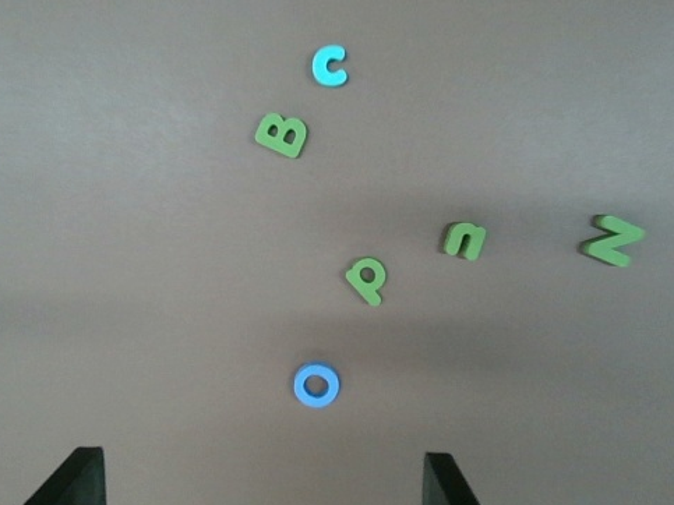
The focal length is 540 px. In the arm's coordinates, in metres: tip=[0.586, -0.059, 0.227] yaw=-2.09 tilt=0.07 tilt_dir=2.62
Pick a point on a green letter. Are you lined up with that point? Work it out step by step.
Green letter: pixel (274, 129)
Where the gripper would land: (284, 308)
Gap right in the picture ≈ -0.004 m
Gap up in the picture ≈ 0.127 m
Picture right, in the arm's axes = (cos(yaw), sin(yaw)) = (cos(-2.09), sin(-2.09)) = (-0.496, -0.868)
Picture up, in the arm's axes = (-sin(yaw), cos(yaw)) = (0.868, -0.496)
Move = gap right × picture right + gap up × picture up = -0.004 × (-0.496, -0.868) + 0.127 × (0.868, -0.496) = (0.112, -0.060) m
New position = tip + move = (0.586, -0.059) + (0.112, -0.060) = (0.698, -0.119) m
Length of the move = √(0.112² + (-0.060)²) = 0.127 m
Lined up (within 0.02 m)? 0.127 ≥ 0.02, so no
